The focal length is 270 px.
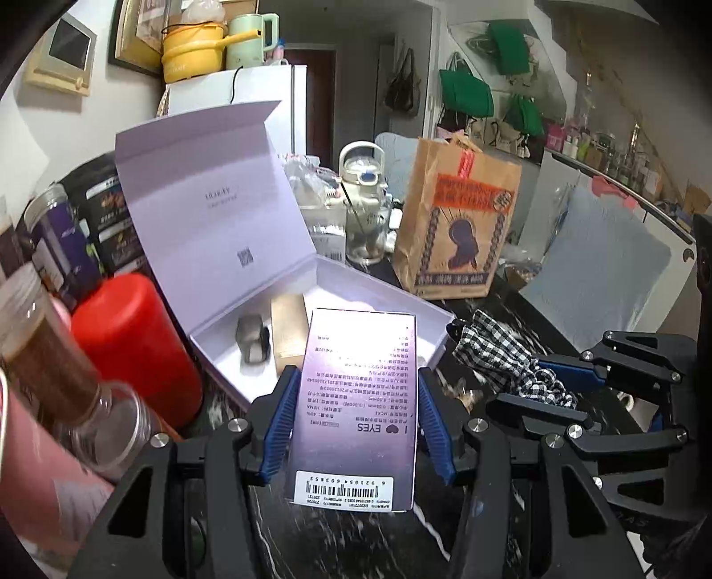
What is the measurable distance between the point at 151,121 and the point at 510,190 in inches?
17.79

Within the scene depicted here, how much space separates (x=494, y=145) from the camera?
6.209ft

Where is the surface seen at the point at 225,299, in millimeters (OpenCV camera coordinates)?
(-153, -3, 300)

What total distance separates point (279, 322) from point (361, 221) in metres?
0.272

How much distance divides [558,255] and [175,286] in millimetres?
1032

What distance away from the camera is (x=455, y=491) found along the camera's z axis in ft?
0.670

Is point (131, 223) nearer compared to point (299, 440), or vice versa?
point (299, 440)

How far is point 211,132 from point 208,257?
0.170 meters

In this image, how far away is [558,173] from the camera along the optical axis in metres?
1.186

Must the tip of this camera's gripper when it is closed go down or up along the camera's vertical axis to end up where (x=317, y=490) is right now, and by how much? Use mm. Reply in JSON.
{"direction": "down", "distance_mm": 37}

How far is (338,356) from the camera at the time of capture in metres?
0.117

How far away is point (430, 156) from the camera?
298 millimetres

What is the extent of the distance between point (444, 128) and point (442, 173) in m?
1.803

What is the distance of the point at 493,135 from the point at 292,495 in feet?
8.698

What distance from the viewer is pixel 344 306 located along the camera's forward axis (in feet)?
1.323

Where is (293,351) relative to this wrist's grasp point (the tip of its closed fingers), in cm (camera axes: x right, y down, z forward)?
(-6.5, 1.8, 15.3)

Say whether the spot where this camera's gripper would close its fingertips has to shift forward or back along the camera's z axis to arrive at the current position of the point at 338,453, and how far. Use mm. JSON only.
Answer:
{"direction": "back", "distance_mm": 36}

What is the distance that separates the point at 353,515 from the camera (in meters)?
0.190

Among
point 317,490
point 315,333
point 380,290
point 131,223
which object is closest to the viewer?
point 317,490

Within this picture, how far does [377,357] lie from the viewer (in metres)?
0.117

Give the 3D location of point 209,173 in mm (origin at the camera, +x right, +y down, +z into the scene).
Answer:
(-178, -158, 275)

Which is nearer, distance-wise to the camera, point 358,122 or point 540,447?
point 540,447

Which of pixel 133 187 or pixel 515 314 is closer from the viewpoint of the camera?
pixel 133 187

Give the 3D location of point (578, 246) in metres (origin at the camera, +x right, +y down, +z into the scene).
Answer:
(0.749, -0.185, 0.675)

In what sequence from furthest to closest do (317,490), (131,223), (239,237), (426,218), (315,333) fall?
(426,218)
(239,237)
(131,223)
(315,333)
(317,490)

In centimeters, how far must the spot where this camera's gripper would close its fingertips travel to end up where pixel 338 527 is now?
17.2

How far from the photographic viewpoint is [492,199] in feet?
1.081
